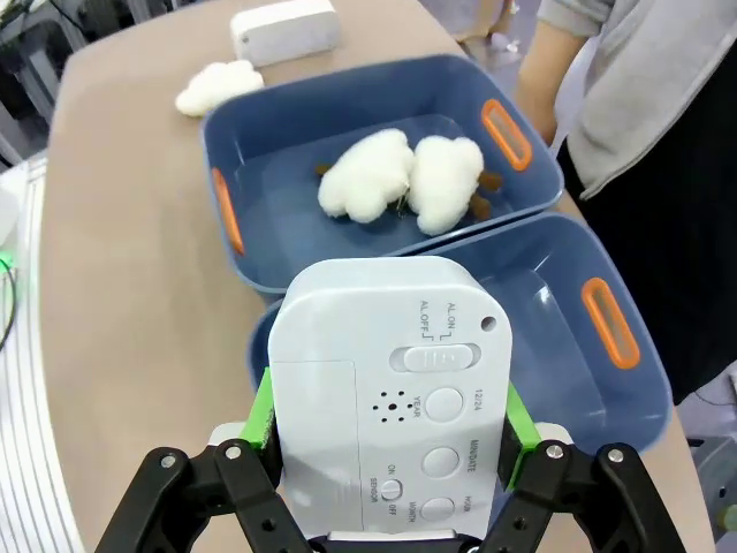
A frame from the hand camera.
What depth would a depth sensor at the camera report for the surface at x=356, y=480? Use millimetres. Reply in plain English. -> Estimated at 113 mm.
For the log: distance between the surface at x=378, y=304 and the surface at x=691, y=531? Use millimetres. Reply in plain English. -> Around 458 mm, point to point.
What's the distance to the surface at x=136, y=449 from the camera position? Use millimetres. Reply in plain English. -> 304 mm from the camera.
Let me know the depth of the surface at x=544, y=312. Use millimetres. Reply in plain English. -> Depth: 363 mm.
